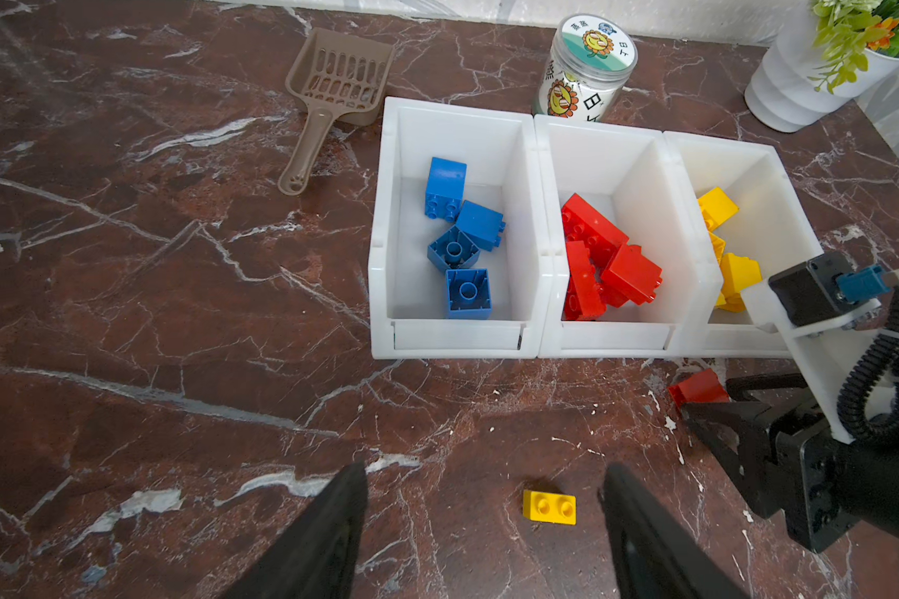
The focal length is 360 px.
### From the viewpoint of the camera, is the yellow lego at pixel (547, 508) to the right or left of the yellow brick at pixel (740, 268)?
left

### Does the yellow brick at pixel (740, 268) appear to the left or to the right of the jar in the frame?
right

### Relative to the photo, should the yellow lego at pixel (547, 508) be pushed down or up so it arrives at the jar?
up

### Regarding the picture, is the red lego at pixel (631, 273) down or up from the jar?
down

